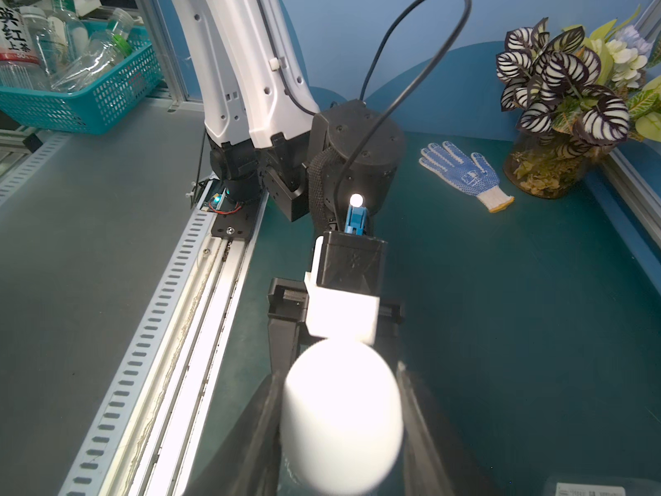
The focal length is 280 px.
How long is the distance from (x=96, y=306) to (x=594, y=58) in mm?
827

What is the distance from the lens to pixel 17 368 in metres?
0.370

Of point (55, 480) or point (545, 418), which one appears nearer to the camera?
point (55, 480)

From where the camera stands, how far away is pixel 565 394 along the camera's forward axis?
397 mm

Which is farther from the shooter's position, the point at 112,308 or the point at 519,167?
the point at 519,167

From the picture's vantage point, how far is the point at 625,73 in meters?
0.456

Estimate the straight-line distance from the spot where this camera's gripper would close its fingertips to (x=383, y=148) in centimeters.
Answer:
15.7

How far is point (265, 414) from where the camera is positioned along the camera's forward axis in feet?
0.250

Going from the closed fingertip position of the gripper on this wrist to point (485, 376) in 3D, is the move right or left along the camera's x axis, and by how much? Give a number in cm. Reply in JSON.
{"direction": "right", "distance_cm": 21.4}

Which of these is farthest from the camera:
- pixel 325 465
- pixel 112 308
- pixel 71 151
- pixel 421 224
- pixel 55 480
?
pixel 71 151

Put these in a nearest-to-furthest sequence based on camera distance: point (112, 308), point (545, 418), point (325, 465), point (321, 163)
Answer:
point (325, 465)
point (321, 163)
point (545, 418)
point (112, 308)

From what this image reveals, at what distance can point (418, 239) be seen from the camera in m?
0.532

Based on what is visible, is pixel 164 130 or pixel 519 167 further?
pixel 164 130

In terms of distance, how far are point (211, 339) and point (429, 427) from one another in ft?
1.299

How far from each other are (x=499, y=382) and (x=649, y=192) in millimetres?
476

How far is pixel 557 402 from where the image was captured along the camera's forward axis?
39.0cm

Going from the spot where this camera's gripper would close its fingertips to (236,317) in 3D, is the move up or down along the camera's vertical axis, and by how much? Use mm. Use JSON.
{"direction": "down", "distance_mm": 50}

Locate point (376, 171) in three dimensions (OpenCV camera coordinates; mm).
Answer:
(33, -51, 195)

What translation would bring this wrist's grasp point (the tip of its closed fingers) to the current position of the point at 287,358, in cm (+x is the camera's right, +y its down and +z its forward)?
(-3.4, 2.1, 8.9)

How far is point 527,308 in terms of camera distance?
0.466 meters

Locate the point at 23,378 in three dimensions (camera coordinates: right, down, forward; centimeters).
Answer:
(-39.1, 15.4, 36.5)

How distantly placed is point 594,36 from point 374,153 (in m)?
0.625

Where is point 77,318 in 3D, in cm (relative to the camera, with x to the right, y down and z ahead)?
(-36.6, 9.5, 41.0)

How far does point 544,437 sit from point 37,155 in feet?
3.335

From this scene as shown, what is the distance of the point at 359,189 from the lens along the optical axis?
20.5 cm

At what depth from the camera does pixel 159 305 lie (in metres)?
0.429

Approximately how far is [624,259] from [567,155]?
218 millimetres
